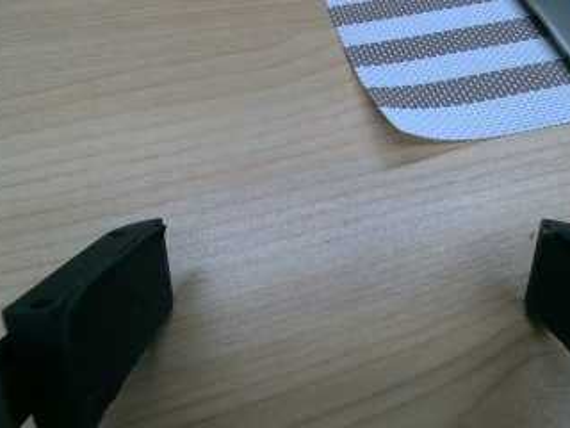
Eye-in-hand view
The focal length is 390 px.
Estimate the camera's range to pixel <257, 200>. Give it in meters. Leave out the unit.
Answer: 0.112
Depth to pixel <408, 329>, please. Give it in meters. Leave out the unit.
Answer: 0.093
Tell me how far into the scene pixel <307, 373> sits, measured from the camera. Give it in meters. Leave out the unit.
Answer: 0.091
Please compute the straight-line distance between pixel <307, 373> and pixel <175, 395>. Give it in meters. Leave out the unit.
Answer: 0.031
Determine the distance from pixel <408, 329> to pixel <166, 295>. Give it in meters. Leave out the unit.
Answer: 0.059
